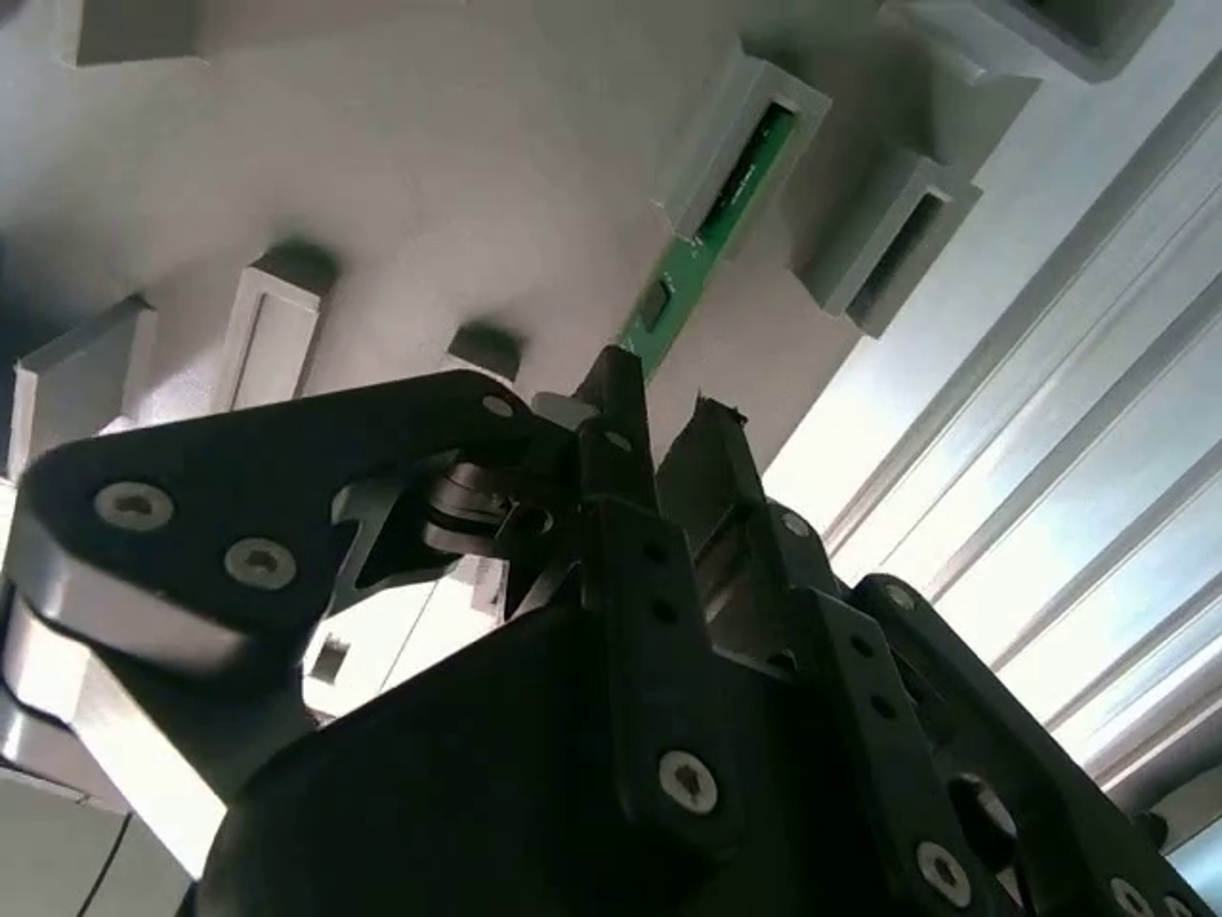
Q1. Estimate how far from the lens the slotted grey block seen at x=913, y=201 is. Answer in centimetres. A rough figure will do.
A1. It's about 15 centimetres away.

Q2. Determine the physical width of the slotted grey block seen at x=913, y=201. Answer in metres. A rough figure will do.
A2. About 0.02 metres across.

